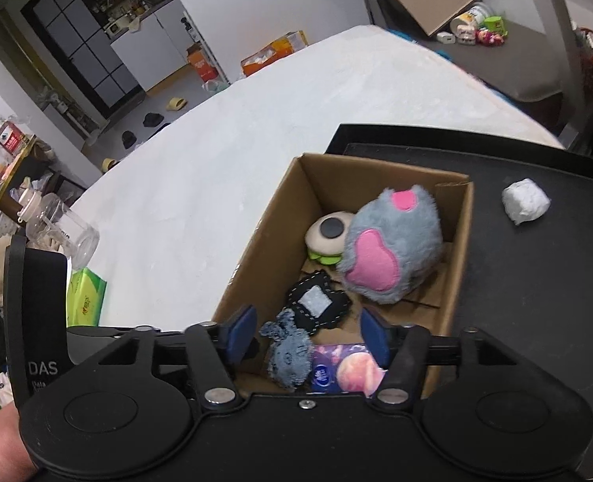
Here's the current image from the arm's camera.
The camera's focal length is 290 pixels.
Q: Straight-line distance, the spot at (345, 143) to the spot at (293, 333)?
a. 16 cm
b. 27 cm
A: b
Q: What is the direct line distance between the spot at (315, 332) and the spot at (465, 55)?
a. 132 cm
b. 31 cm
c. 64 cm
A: c
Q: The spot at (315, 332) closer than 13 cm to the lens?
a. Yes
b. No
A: b
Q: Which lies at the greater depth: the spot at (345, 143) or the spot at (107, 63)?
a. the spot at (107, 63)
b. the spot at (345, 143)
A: a
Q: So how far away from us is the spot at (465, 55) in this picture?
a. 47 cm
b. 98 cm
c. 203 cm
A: a
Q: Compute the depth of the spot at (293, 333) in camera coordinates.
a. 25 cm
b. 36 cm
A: a
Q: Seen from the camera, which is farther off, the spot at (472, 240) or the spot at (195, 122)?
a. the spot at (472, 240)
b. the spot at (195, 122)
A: b
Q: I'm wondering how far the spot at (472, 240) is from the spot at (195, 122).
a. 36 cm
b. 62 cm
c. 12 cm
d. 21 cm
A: b
